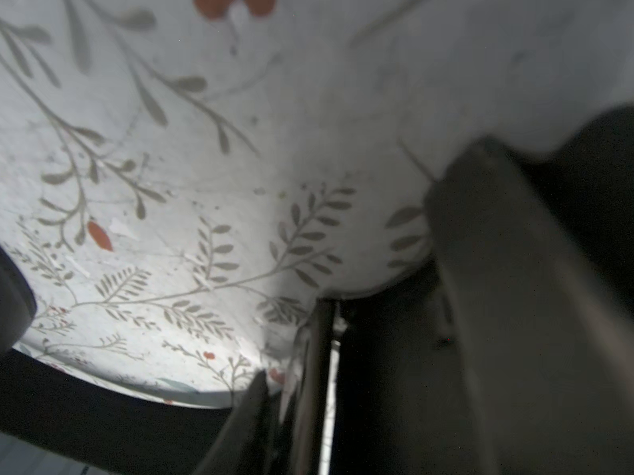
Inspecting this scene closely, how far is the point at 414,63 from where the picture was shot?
0.131ft

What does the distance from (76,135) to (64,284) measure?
78mm

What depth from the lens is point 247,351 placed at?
105mm

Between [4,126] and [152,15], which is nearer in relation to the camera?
[152,15]

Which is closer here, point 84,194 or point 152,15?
point 152,15

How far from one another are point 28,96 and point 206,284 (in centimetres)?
5.9

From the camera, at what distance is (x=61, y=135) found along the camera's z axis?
6.2 cm

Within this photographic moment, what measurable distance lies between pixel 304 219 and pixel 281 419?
0.164 feet

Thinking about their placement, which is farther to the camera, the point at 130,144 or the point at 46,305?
the point at 46,305

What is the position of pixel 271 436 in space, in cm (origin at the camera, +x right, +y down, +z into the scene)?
(-1.2, 4.7, 6.9)

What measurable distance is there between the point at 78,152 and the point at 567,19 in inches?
3.74

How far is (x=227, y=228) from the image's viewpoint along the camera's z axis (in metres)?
0.068

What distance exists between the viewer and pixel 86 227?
8.1 centimetres

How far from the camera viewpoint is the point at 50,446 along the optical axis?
0.143 metres

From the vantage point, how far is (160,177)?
0.063 meters

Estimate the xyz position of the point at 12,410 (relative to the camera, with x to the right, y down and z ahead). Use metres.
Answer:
(-0.175, 0.093, 0.148)

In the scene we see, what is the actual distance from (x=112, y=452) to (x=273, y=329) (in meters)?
0.126

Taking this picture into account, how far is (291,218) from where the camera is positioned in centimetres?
6.1

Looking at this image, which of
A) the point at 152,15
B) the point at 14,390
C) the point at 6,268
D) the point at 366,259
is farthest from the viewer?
the point at 14,390

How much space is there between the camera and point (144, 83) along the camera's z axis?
0.164ft

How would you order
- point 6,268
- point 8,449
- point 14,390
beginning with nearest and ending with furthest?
point 6,268 < point 14,390 < point 8,449

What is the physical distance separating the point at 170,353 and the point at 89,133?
0.320 ft

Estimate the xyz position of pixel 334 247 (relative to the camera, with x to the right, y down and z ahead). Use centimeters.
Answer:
(0.4, 0.2, 6.4)
